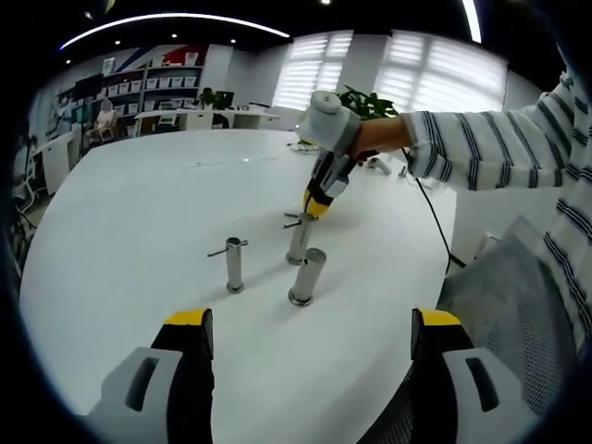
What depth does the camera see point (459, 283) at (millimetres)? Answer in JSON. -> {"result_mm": 252}
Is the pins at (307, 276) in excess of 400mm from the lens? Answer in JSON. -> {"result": false}
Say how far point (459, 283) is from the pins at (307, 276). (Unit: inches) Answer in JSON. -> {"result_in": 10.9}
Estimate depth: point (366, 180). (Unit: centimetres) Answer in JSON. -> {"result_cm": 66.1}
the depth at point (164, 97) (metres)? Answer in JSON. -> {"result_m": 2.908}
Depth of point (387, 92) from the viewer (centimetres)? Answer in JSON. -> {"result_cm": 201.0}
